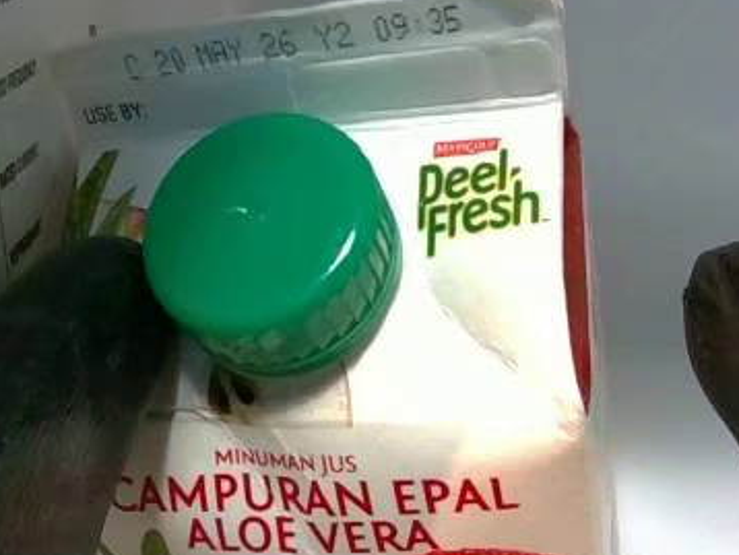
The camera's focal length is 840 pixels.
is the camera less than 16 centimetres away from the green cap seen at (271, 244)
Yep
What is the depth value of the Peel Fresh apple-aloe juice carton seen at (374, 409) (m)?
Maybe 0.089 metres.
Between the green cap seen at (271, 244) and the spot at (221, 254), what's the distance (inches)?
Somewhere around 0.2 inches.
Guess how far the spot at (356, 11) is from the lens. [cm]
The spot at (356, 11) sits about 9.2 centimetres away.
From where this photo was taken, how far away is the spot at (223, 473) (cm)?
That's 9.6 centimetres.
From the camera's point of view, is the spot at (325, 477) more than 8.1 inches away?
Nope
